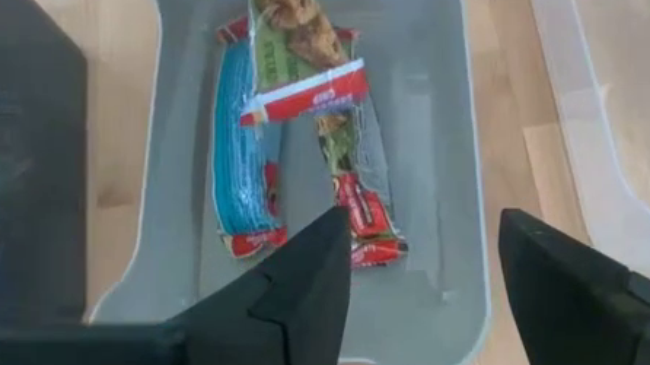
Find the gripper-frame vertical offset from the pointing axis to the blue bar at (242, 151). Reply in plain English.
The up/down offset of the blue bar at (242, 151) from the tool axis, in the tool frame, is 2.1 cm down.
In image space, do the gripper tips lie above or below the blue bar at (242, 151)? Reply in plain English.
The gripper tips appear below the blue bar at (242, 151) in the photo.
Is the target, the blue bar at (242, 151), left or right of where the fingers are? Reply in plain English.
With respect to the fingers, the blue bar at (242, 151) is located on the left.
